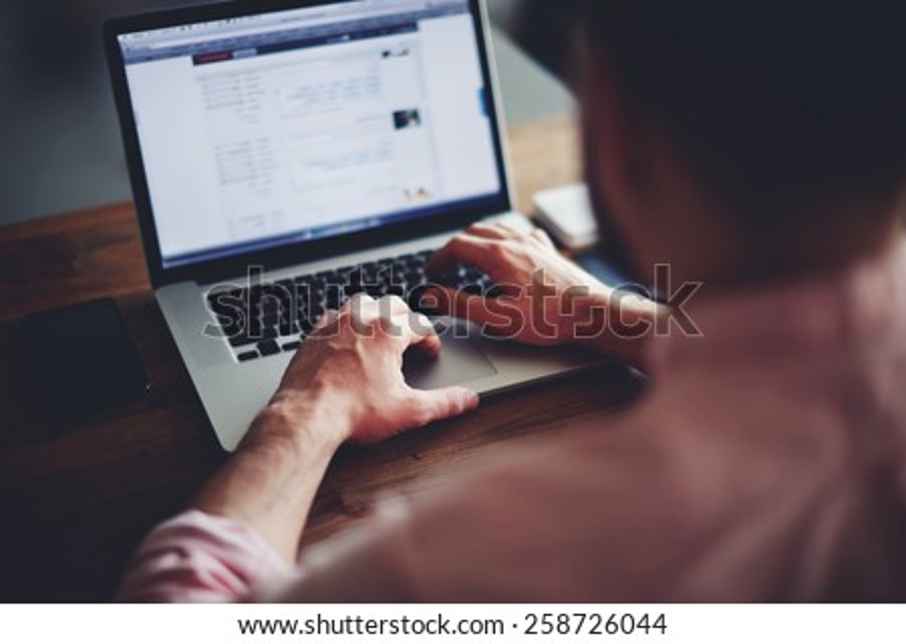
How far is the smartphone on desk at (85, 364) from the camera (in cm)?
113.9
